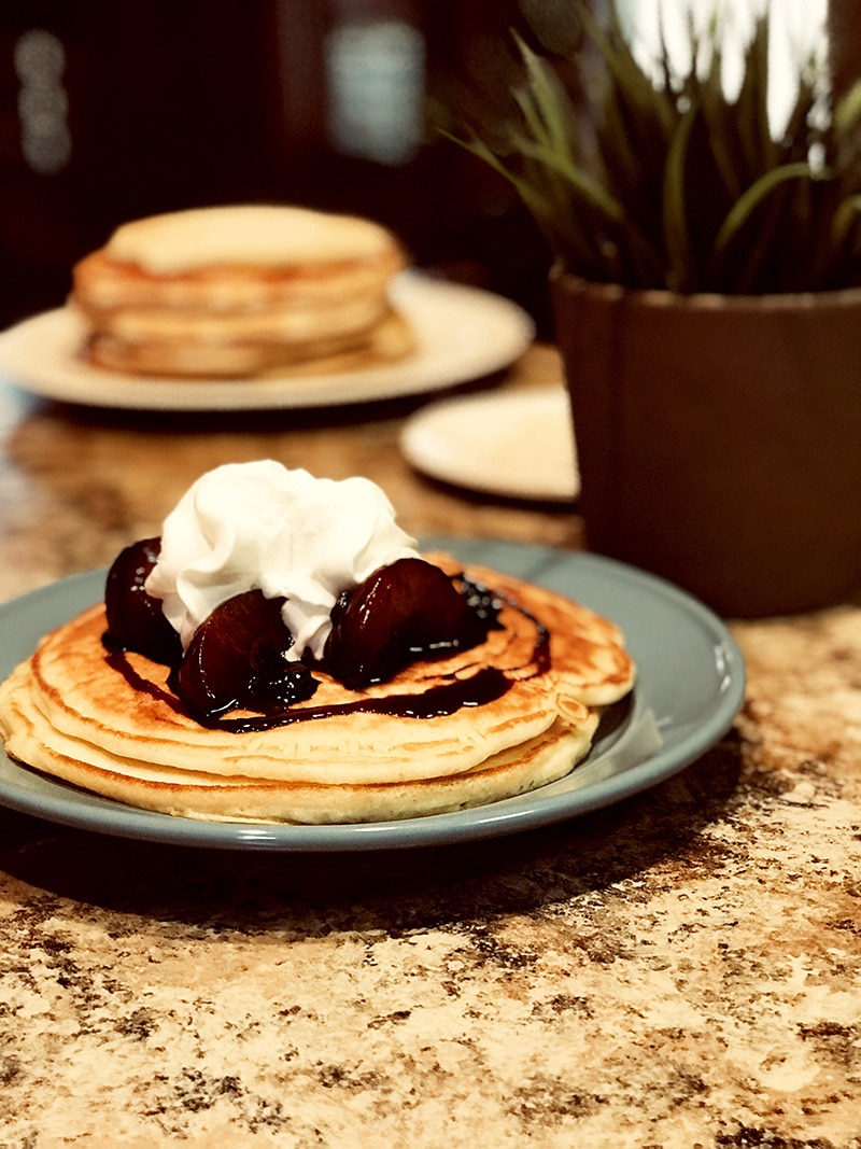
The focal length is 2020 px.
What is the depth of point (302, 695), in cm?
44.2
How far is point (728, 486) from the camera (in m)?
0.553
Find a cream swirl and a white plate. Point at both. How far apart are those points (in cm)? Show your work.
Cream swirl: at (272, 545), depth ≈ 45.7 cm
White plate: at (497, 444), depth ≈ 72.8 cm
Gap across the image ≈ 7.2 cm
Depth gap = 72.8 - 45.7 = 27.1 cm
Total distance = sqrt(gap across the image^2 + depth gap^2) = sqrt(7.2^2 + 27.1^2) = 28.0 cm
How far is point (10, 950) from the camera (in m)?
0.402
